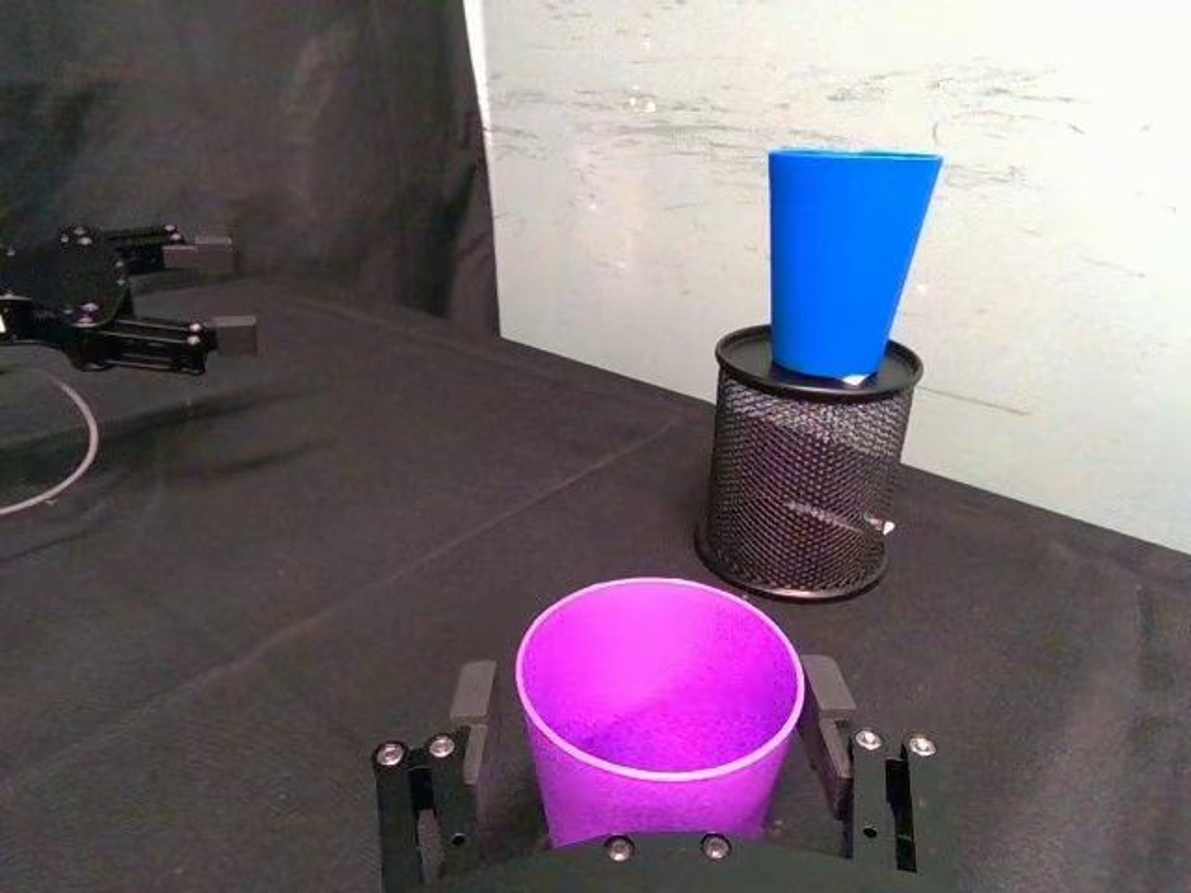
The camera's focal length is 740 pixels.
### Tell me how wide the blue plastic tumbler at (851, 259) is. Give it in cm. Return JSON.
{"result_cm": 5.1}

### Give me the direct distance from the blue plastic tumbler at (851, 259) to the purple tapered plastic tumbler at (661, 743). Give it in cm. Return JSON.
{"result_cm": 17.8}

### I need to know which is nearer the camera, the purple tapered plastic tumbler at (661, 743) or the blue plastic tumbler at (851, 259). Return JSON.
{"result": "purple tapered plastic tumbler"}

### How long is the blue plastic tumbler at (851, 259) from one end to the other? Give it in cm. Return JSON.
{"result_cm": 8.6}

